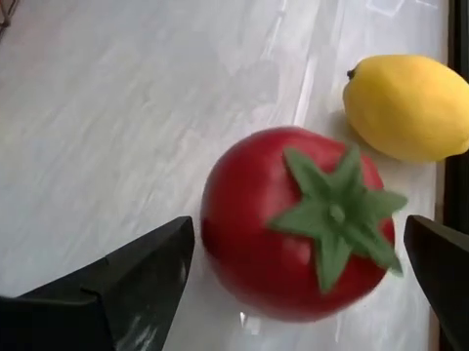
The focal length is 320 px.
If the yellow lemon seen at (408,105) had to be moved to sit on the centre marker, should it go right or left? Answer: left
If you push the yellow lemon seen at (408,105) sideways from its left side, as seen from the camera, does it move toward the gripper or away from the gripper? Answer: away from the gripper
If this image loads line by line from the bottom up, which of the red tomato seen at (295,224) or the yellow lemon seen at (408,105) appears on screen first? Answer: the red tomato
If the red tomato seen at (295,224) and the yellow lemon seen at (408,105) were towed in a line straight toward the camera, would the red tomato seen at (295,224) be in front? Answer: yes
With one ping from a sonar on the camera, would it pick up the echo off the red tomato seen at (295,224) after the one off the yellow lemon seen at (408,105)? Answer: no
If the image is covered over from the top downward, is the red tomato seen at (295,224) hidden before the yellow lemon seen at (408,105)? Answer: no
